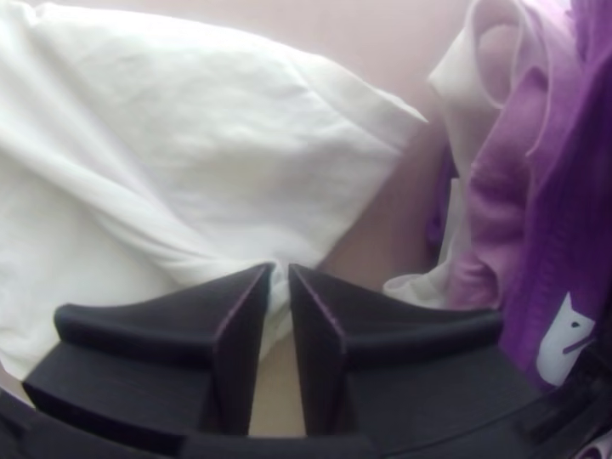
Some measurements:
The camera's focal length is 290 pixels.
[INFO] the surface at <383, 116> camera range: 13 cm
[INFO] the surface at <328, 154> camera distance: 13 cm
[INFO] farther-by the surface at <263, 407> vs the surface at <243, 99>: 5 cm
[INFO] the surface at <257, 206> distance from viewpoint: 14 cm
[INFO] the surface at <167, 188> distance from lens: 13 cm
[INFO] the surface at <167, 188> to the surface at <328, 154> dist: 8 cm
